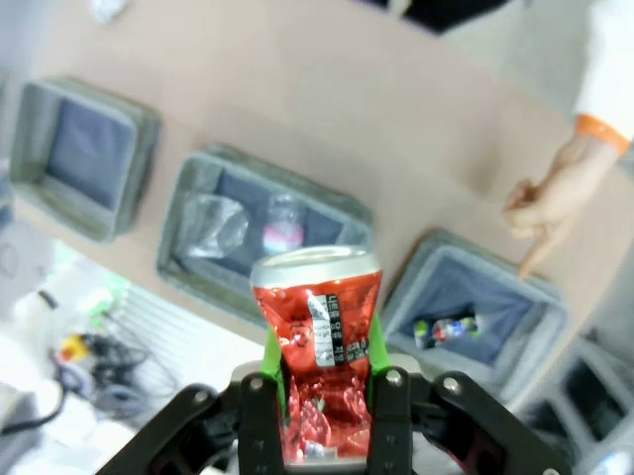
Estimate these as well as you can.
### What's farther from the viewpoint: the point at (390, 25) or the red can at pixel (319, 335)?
point at (390, 25)

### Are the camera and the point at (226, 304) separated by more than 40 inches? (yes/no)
No.

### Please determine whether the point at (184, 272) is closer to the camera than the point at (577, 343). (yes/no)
Yes.

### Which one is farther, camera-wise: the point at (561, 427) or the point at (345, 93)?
point at (561, 427)

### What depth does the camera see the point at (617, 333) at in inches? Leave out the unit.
58.3

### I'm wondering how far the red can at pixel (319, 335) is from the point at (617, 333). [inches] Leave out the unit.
88.8

